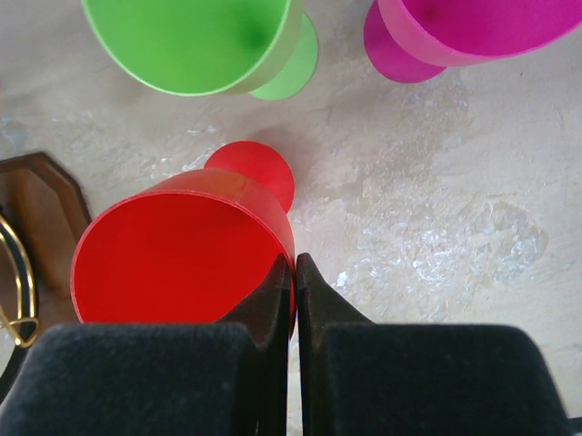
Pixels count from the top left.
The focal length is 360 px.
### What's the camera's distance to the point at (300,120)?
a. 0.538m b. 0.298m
b

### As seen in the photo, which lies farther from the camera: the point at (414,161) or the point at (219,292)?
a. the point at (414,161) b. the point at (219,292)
a

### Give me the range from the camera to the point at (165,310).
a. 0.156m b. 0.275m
a

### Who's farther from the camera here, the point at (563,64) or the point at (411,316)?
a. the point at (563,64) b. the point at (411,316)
b

